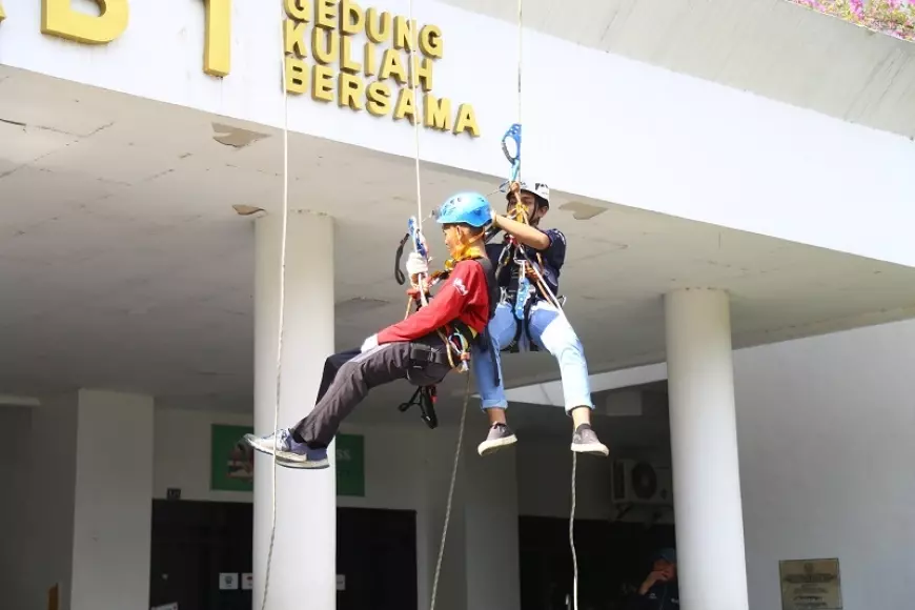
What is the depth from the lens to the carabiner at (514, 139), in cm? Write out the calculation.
Opposite edges: (512, 123), (512, 163)
Physical size across the view: about 20.6 cm
Size in the image = 163 - 123 = 40 px
Focal length: about 1390 px
Distance from the camera = focal length * physical size / size in the image = 1390 * 20.6 / 40 = 715.9 cm
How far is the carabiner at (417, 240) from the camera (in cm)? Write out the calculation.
Opposite edges: (411, 216), (426, 258)
Physical size across the view: about 20.5 cm
Size in the image = sqrt((426 - 411)^2 + (258 - 216)^2) = 45 px
Distance from the camera = focal length * physical size / size in the image = 1390 * 20.5 / 45 = 633.2 cm
